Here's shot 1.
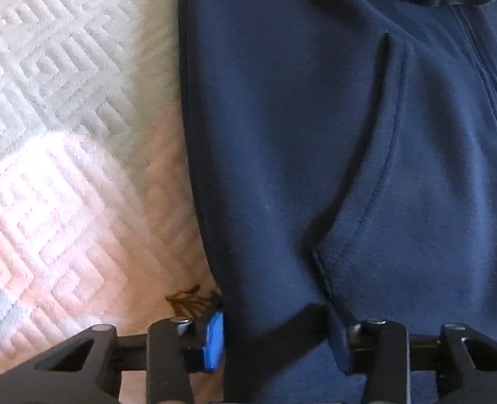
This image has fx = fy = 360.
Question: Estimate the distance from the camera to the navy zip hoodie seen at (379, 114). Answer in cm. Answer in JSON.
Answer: {"result_cm": 19.1}

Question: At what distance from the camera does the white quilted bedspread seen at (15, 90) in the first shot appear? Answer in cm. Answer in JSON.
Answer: {"result_cm": 14.7}

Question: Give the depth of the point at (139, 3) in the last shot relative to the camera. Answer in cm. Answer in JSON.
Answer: {"result_cm": 17.6}

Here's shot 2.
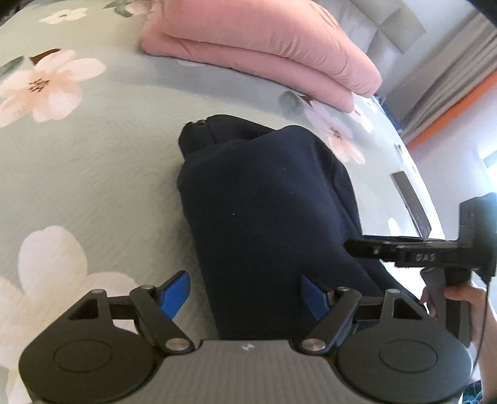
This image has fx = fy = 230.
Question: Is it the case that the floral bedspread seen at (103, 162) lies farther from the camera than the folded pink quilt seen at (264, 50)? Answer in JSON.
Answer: {"result": false}

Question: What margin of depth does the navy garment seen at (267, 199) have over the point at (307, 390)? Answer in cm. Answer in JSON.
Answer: {"result_cm": 11.7}

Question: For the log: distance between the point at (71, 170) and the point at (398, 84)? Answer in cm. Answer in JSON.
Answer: {"result_cm": 197.0}

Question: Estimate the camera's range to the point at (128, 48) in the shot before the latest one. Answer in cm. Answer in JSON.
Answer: {"result_cm": 16.8}

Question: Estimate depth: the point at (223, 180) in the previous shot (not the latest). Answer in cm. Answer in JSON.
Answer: {"result_cm": 15.1}

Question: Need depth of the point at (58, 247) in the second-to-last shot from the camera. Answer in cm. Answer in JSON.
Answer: {"result_cm": 13.8}

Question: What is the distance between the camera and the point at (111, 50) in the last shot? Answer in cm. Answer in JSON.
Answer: {"result_cm": 28.8}

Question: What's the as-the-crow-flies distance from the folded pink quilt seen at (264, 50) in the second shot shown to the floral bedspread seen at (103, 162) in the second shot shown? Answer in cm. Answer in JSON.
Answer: {"result_cm": 37.3}

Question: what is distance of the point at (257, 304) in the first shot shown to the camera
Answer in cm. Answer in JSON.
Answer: {"result_cm": 13.6}

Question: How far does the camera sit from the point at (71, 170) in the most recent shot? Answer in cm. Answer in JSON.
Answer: {"result_cm": 19.1}

